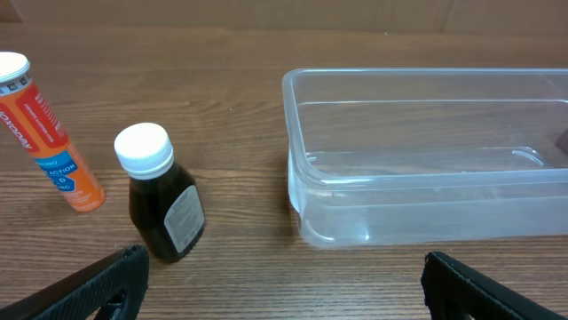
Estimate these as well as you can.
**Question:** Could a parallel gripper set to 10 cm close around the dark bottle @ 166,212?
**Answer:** yes

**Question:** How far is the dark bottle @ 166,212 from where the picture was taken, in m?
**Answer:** The dark bottle @ 166,212 sits about 0.188 m away.

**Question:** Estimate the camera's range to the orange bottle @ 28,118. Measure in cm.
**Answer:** The camera is 18.4 cm from the orange bottle @ 28,118.

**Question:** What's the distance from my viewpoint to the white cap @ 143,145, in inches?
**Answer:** I'd say 6.4 in.

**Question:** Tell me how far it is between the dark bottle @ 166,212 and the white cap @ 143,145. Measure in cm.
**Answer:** Estimated: 5.0 cm.

